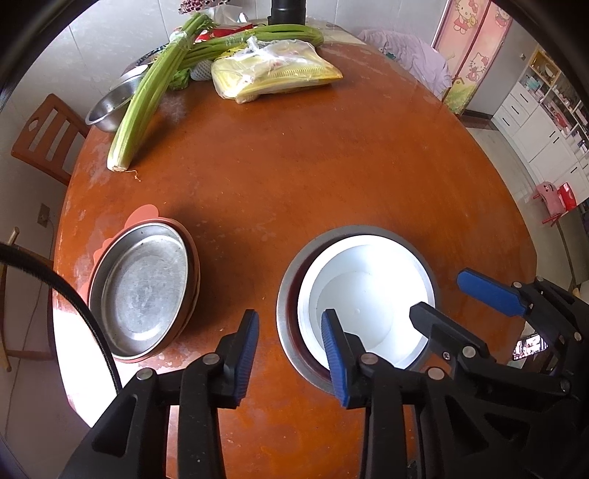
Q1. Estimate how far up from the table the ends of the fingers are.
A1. I'd estimate 3.2in.

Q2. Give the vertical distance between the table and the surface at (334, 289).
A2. It's 0.6in up.

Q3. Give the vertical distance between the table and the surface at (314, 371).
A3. It's 1.8in up.

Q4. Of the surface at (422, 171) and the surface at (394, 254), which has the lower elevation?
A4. The surface at (422, 171) is lower.

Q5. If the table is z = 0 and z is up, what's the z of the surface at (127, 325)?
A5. Its height is 1.1in.

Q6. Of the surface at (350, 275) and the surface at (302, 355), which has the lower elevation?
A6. The surface at (350, 275) is lower.

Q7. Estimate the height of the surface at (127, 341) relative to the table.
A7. It's 1.3in up.

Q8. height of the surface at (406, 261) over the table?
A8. It's 2.3in up.

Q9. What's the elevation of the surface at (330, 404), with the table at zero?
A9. It's 0.0in up.

